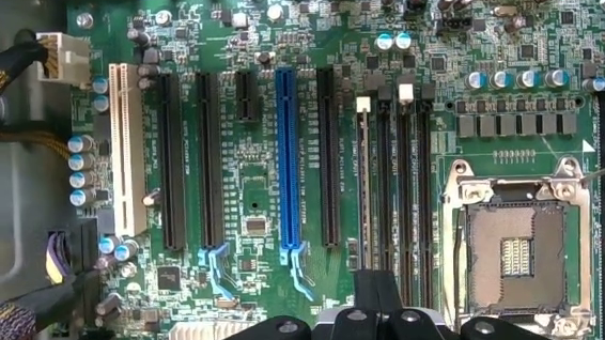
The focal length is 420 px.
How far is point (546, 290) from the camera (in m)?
0.22
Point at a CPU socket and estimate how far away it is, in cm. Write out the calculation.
Position in the image: (521, 250)
Endpoints: (440, 250), (591, 247)
Size in the image = √((591 − 440)² + (250 − 247)²) = 151 px
Actual size ≈ 7.8 cm
Depth = focal length × actual size / size in the image = 420 × 7.8 / 151 = 21.7 cm
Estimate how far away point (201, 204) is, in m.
0.22
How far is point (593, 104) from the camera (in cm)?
21.5
